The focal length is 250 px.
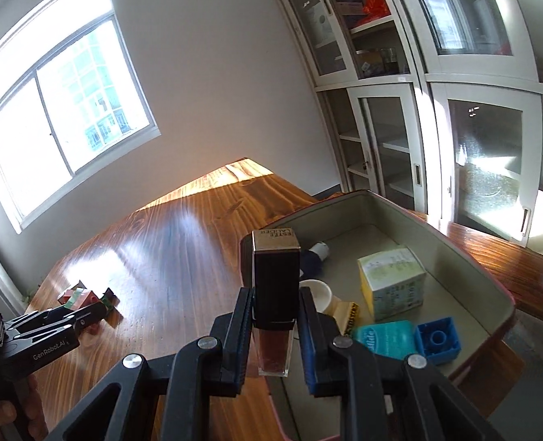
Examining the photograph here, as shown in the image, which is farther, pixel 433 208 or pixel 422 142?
pixel 433 208

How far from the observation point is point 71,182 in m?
1.221

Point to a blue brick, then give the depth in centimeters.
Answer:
(438, 339), 14.5 centimeters

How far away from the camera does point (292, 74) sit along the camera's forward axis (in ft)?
4.451

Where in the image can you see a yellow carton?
[391, 282]

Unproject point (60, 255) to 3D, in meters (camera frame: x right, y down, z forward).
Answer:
(-1.474, 0.223, 1.271)

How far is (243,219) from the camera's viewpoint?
0.480 meters

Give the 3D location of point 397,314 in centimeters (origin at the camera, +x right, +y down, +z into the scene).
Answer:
(11.6, 8.6, 19.8)

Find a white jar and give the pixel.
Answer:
(316,293)

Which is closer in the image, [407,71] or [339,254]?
[339,254]

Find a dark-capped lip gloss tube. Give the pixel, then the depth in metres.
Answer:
(274,291), 0.103 metres

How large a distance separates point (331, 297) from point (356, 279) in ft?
0.173

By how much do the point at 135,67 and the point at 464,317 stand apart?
165.0 centimetres

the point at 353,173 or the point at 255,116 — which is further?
the point at 353,173

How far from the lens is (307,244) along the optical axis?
1.073 ft

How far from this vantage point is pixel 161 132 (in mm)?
1278

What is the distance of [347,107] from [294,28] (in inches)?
24.04

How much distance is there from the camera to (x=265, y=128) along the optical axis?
1442 mm

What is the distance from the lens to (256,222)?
450 mm

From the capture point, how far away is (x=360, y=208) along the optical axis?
1.044ft

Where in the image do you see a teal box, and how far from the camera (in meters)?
[383, 339], 0.167 meters

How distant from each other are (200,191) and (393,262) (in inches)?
26.08
